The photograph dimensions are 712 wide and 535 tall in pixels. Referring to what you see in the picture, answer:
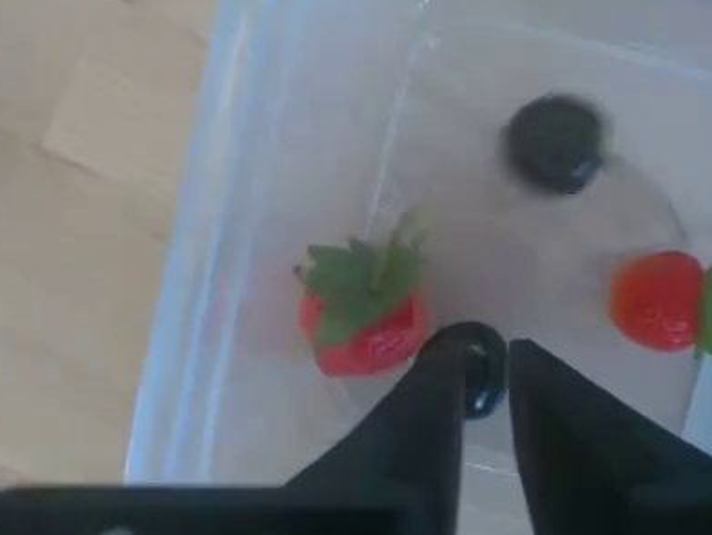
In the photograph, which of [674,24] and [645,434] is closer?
[645,434]

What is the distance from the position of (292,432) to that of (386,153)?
8.7 cm

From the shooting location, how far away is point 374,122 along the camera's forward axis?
0.546ft

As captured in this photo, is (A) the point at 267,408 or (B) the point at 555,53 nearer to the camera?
(B) the point at 555,53

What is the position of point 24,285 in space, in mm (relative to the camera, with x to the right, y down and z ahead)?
(-97, 5, 186)

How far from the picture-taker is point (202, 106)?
0.173 meters

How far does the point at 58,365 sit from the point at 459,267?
12.3 cm

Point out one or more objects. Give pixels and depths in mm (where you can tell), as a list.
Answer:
- blurred dark berry (555, 142): 155 mm
- clear tupperware (249, 223)

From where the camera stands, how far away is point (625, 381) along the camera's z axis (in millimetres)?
163

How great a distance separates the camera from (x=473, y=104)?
0.531ft

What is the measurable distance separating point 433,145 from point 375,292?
4.5 cm

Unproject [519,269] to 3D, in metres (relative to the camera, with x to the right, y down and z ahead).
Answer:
(0.047, 0.000, 0.164)

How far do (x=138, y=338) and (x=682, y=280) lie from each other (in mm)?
154

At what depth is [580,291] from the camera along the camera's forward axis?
0.162 meters

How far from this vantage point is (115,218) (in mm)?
180

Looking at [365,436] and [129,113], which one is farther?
[129,113]

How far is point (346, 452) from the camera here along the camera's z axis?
2.59 inches

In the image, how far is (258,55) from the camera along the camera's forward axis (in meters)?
0.170
